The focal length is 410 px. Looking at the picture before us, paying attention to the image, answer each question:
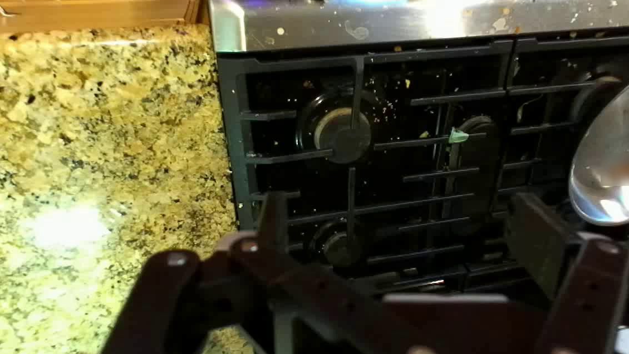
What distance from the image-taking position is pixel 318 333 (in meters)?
0.087

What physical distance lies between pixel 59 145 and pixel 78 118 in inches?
1.75

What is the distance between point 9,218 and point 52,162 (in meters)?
0.102

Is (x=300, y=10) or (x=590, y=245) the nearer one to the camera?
(x=590, y=245)

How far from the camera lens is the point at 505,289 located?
2.545ft

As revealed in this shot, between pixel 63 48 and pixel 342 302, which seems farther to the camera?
pixel 63 48

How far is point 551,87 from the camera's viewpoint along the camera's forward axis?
1.924ft

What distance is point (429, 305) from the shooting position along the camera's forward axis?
0.311 feet

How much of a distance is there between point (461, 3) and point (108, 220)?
54.7cm

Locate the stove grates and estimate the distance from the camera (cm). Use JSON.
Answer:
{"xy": [358, 212], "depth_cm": 62.6}

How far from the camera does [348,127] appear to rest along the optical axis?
56.1cm

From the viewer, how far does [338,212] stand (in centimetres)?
61.7

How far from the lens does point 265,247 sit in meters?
0.116

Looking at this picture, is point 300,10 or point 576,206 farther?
point 576,206

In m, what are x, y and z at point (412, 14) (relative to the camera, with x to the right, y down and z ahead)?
(0.121, -0.200, 0.500)

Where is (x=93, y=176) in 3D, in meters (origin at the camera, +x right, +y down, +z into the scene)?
(-0.285, 0.000, 0.532)

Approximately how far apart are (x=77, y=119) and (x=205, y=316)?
0.470 m

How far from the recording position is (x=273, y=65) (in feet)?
1.632

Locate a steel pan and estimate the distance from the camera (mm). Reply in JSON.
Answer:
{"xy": [625, 156], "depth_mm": 647}
